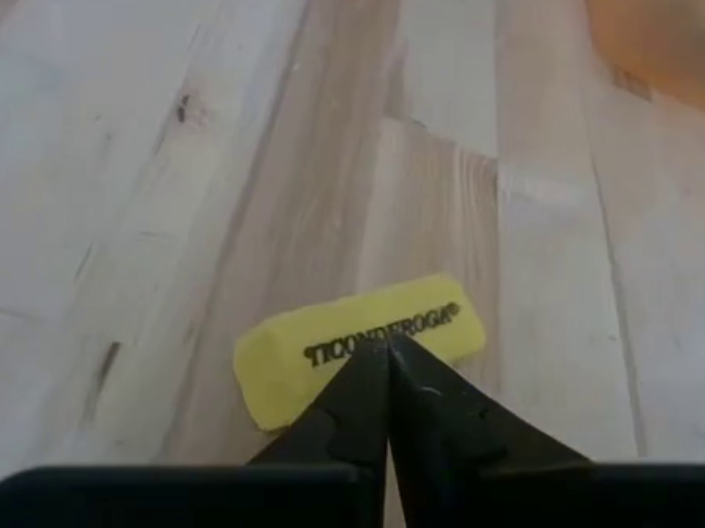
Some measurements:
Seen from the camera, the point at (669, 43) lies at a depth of 0.239 m.
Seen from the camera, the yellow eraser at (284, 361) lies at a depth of 0.112 m.
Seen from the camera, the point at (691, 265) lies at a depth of 0.193 m.
